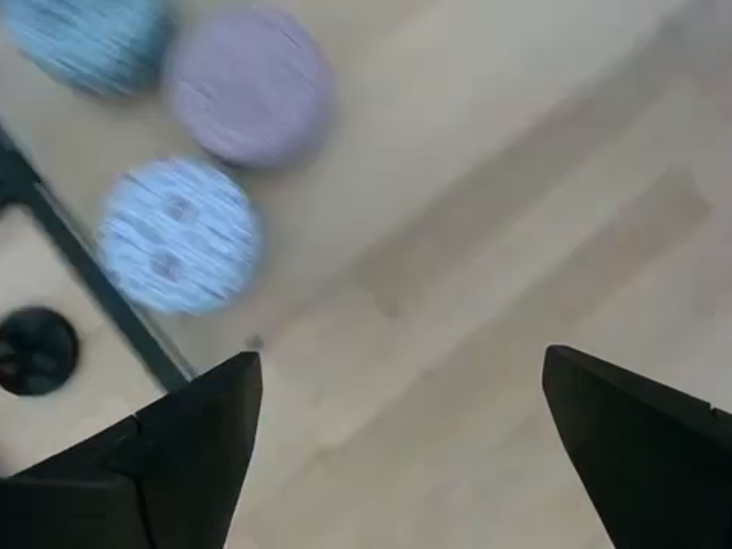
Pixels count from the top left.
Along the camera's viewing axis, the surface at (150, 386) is 14.8in out.
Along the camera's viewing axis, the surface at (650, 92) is 15.3in out.
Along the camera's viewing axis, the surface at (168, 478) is 2.6in out.
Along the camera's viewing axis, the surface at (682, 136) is 15.4in out.
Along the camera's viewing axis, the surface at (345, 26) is 9.2in out.
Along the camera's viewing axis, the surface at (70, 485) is 1.8in out.
